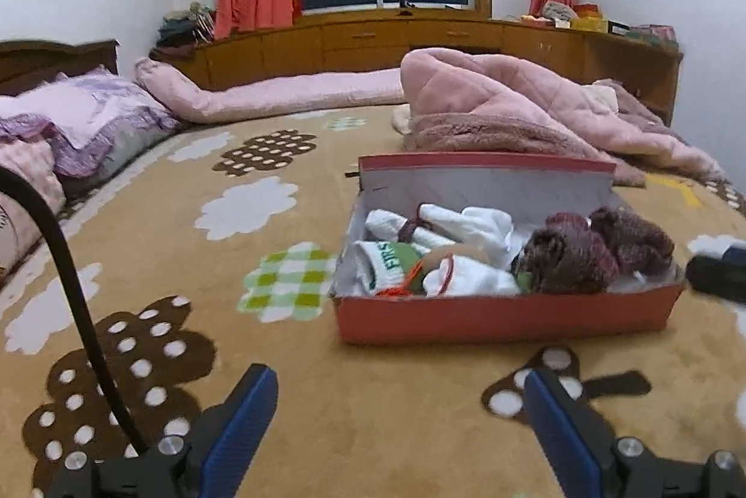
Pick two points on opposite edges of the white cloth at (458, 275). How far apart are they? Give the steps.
Real span ≈ 6.7 cm
Edge pixels: (426, 276), (511, 275)
Span in the image = sqrt((511 - 426)^2 + (276 - 275)^2) = 85 px
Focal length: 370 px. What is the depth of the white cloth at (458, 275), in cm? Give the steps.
Distance from the camera = focal length * real span / span in the image = 370 * 6.7 / 85 = 29.2 cm
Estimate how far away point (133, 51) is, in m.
1.498
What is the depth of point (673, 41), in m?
1.225
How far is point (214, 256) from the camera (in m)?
0.393
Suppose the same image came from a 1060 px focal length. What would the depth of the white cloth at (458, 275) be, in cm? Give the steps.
Distance from the camera = focal length * real span / span in the image = 1060 * 6.7 / 85 = 83.6 cm
